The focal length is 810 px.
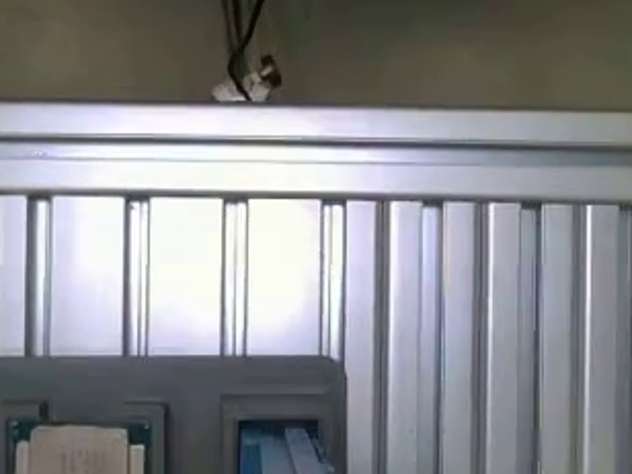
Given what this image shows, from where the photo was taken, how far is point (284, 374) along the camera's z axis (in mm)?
312

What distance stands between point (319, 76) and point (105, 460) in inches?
38.24

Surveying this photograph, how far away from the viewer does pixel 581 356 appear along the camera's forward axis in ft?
1.091

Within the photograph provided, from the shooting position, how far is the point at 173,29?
3.941ft

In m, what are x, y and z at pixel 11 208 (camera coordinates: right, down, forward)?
(-0.123, -0.012, 0.318)

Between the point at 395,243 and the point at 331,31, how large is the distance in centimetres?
93.4

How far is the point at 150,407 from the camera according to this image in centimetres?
30.0

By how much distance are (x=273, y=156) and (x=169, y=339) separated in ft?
0.279

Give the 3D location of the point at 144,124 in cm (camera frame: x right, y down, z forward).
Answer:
(-6.9, -4.5, 32.5)

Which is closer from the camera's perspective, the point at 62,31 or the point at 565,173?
the point at 565,173

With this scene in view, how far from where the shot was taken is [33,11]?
1.183m

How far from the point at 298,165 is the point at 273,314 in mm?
61

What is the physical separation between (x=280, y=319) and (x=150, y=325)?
52 mm

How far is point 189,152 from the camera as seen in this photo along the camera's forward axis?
0.328 meters

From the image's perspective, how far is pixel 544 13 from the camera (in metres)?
1.250

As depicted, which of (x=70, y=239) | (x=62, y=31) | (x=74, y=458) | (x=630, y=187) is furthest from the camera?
(x=62, y=31)

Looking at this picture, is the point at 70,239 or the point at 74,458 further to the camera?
the point at 70,239

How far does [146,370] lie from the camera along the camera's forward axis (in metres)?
0.308

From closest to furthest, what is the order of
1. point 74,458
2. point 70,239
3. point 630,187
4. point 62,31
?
1. point 74,458
2. point 70,239
3. point 630,187
4. point 62,31

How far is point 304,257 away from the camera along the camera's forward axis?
326mm

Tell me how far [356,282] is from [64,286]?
11.7cm

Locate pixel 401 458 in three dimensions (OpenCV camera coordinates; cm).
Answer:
(3.4, 8.9, 32.1)
